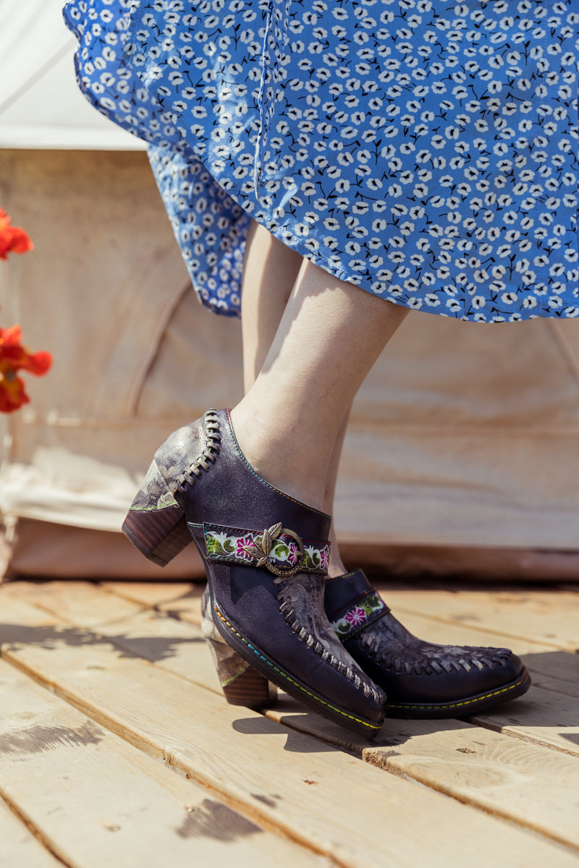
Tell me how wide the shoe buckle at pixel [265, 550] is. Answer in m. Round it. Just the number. 0.03
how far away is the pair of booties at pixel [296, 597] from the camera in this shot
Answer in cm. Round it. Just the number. 95
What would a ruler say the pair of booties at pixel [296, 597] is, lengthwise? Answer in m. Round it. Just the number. 0.31
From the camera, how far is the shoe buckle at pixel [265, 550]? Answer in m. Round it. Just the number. 0.94
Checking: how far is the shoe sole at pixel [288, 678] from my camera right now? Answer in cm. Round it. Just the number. 92
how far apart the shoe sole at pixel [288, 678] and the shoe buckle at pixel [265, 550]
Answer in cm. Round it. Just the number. 10
